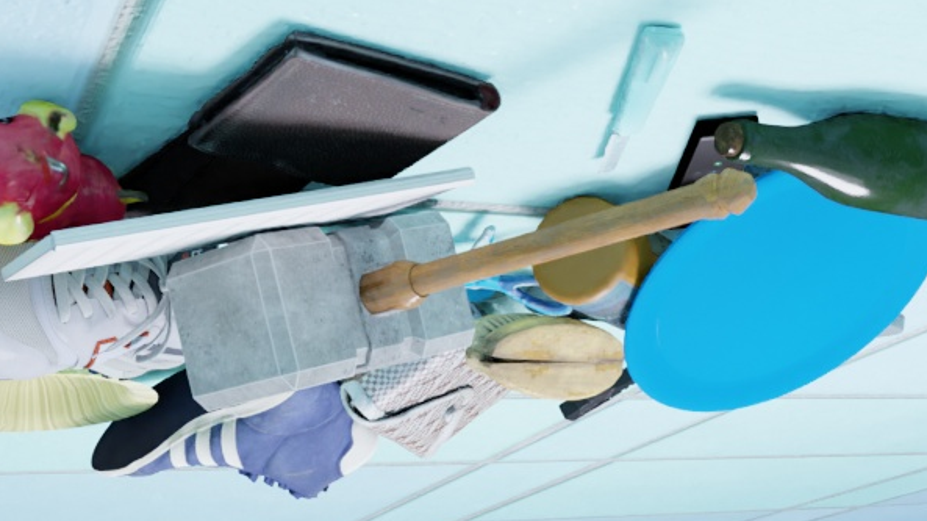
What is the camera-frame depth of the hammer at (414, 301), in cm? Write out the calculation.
Edges: (183, 339), (755, 186)
Actual size across the line of sight ≈ 30.7 cm
Size in pixels = √((755 − 183)² + (339 − 186)²) = 592 px
Focal length ≈ 1430 px
Distance from the camera = focal length × actual size / size in pixels = 1430 × 30.7 / 592 = 74.2 cm
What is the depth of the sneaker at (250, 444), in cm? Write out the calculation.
Edges: (108, 426), (376, 444)
Actual size across the line of sight ≈ 21.3 cm
Size in pixels = √((376 − 108)² + (444 − 426)²) = 269 px
Distance from the camera = focal length × actual size / size in pixels = 1430 × 21.3 / 269 = 113.2 cm
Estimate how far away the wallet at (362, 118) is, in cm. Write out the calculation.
Edges: (186, 137), (500, 98)
Actual size across the line of sight ≈ 15.3 cm
Size in pixels = √((500 − 186)² + (137 − 98)²) = 316 px
Distance from the camera = focal length × actual size / size in pixels = 1430 × 15.3 / 316 = 69.2 cm
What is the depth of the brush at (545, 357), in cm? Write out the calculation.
Edges: (467, 350), (624, 365)
Actual size across the line of sight ≈ 11.4 cm
Size in pixels = √((624 − 467)² + (365 − 350)²) = 158 px
Distance from the camera = focal length × actual size / size in pixels = 1430 × 11.4 / 158 = 103.2 cm
